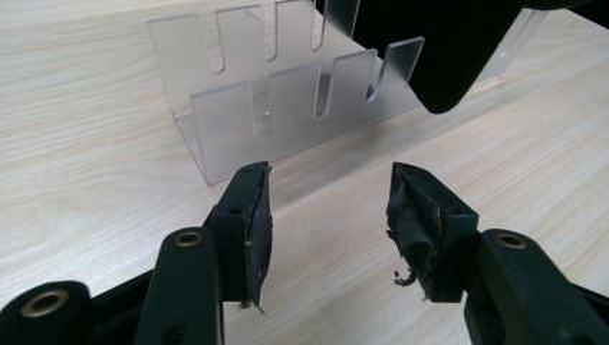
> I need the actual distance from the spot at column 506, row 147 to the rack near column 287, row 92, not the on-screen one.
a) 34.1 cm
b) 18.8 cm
b
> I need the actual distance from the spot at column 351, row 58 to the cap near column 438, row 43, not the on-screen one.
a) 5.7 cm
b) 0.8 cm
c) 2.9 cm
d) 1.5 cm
a
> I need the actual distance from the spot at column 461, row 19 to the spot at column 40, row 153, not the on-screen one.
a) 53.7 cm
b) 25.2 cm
b
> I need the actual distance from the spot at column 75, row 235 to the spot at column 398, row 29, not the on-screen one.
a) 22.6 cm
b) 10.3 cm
a
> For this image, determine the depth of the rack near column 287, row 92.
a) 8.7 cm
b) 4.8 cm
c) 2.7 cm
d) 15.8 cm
d
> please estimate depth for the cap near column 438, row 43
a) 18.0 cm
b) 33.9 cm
a
